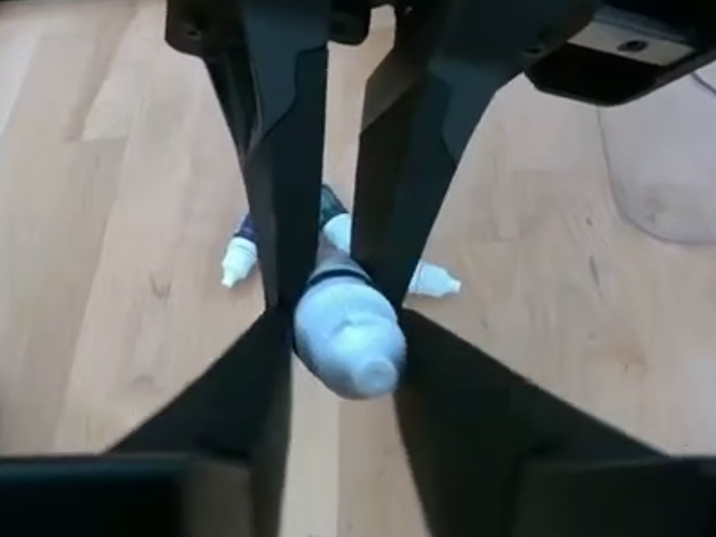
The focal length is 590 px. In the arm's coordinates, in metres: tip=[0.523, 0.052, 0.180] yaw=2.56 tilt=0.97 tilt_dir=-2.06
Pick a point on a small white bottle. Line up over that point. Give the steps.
Small white bottle: pixel (346, 339)
Spot straight below the gripper: (368, 503)
Error right in the image ≈ 0.002 m
Error up in the image ≈ -0.010 m (measured parallel to the ground, though from here the point appears above the landing spot)
Image right, in the arm's axes = (cos(yaw), sin(yaw)) = (cos(2.56), sin(2.56)) = (-0.836, 0.549)
Image up, in the arm's axes = (-sin(yaw), cos(yaw)) = (-0.549, -0.836)
Move = error right · image right + error up · image up = 0.002 · (-0.836, 0.549) + (-0.010) · (-0.549, -0.836) = (0.004, 0.009) m
Target = tip + move = (0.523, 0.052) + (0.004, 0.009) = (0.527, 0.061) m
Distance to move = √(0.004² + 0.009²) = 0.010 m
Already lined up (within 0.02 m)? 0.010 < 0.02, so yes
